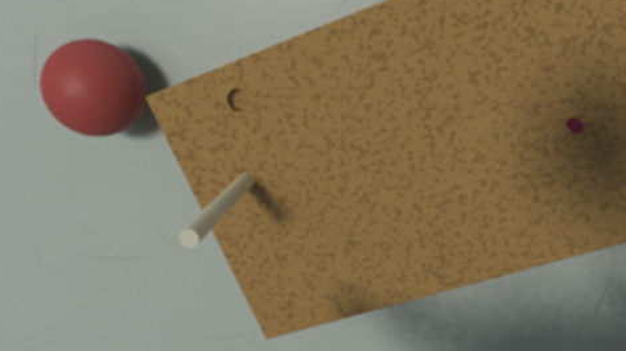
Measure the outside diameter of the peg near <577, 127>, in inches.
approx. 0.2 inches
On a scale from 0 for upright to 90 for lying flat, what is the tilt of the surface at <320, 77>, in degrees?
approx. 90 degrees
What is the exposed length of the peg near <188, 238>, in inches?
approx. 2.3 inches
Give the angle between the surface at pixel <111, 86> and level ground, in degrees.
approx. 51 degrees
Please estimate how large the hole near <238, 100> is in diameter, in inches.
approx. 0.3 inches
